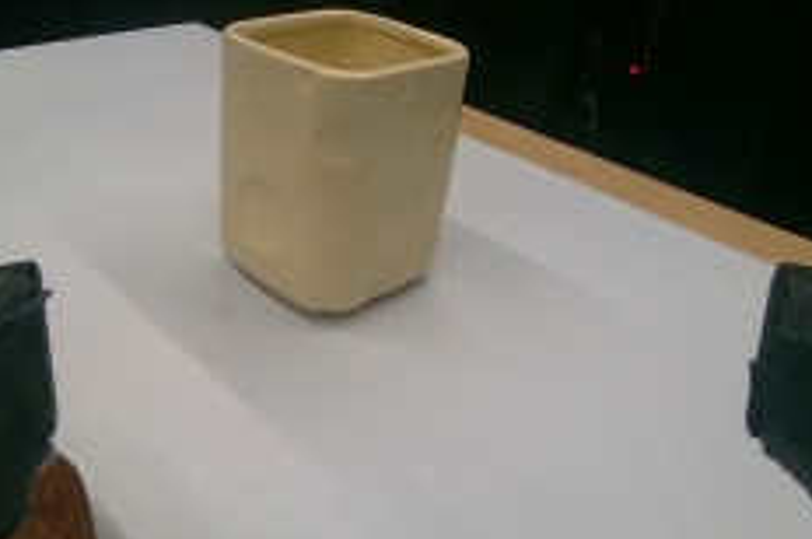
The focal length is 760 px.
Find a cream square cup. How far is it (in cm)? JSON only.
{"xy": [344, 82], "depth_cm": 26.9}
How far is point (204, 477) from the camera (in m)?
0.247
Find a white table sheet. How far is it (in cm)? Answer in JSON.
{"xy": [446, 477], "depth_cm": 25.5}
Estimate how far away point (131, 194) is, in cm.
41.5
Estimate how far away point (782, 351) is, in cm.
8.1
